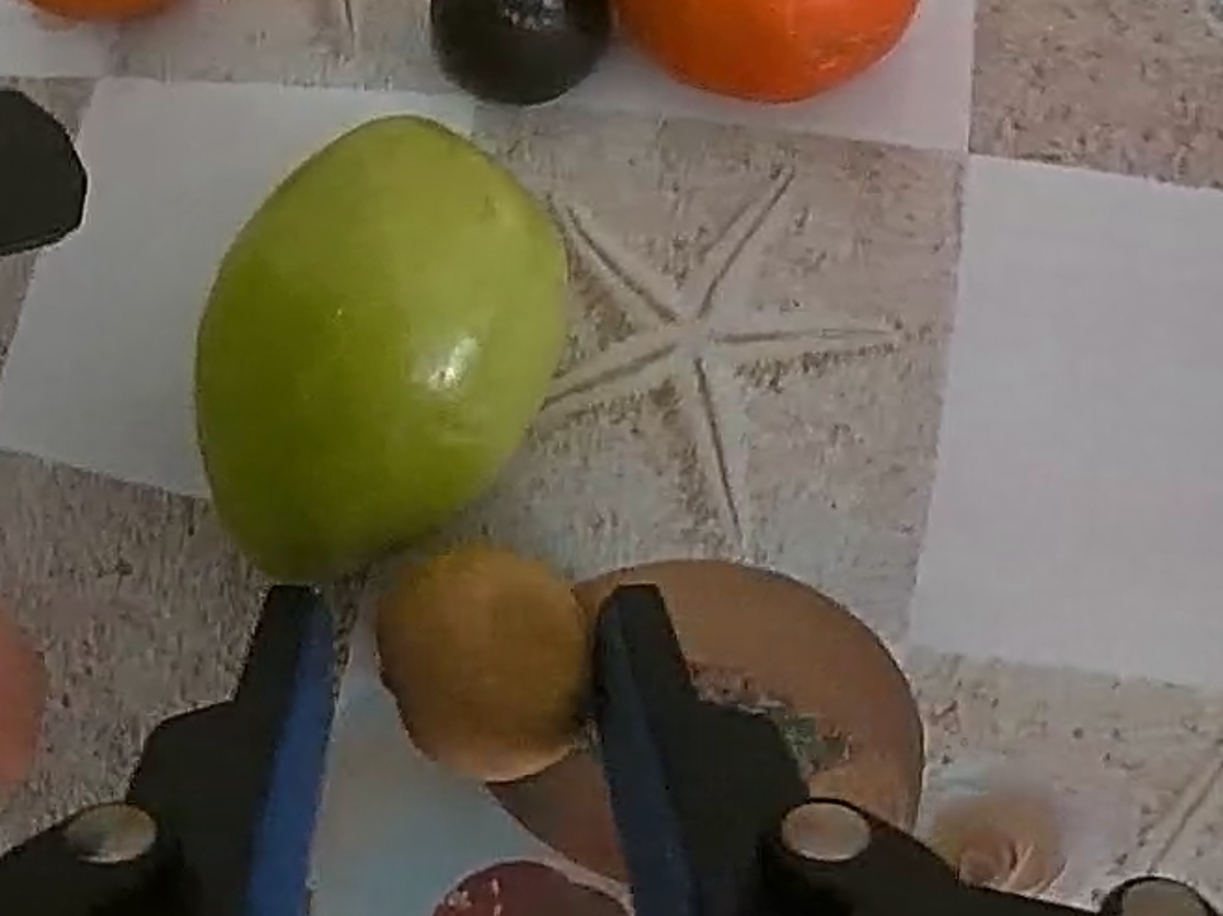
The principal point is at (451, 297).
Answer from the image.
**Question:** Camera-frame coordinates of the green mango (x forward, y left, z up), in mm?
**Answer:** (115, 7, -1)

